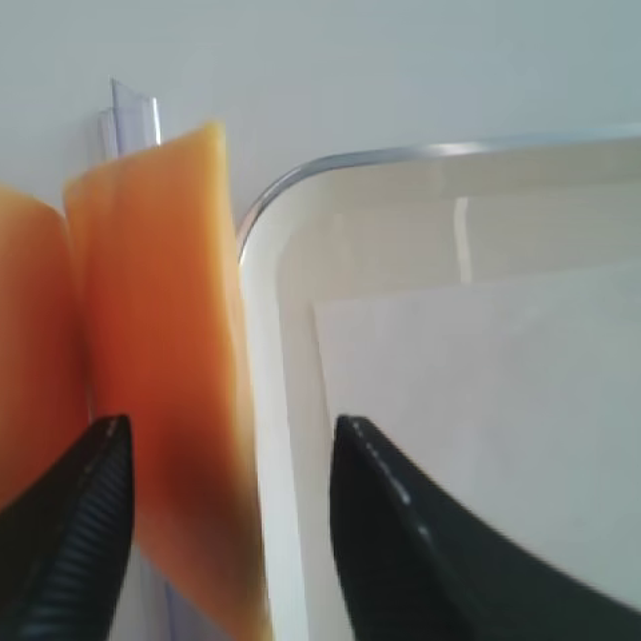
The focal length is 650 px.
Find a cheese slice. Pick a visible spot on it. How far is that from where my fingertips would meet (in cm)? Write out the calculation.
Where the fingertips would meet: pixel (232, 441), depth ≈ 12.1 cm
Cheese slice: pixel (150, 212), depth ≈ 11.4 cm
Ahead = object depth − fingertip depth = 11.4 − 12.1 = -0.7 cm
Right of the fingertips ≈ -1.4 cm
Down from the fingertips ≈ -4.2 cm
Total distance = √(ahead² + right² + down²) = √((-0.7)² + (-1.4)² + (-4.2)²) = 4.5 cm
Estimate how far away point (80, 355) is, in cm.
16.4
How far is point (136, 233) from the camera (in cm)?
12.0
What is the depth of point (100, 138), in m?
0.18
